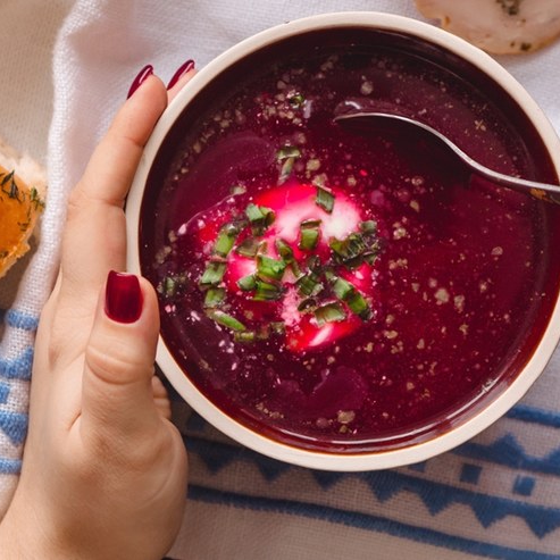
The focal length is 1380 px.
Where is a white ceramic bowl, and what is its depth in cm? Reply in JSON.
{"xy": [545, 340], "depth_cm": 53.2}
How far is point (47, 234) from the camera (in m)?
0.572
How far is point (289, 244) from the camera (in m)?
0.531
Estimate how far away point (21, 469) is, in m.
0.575
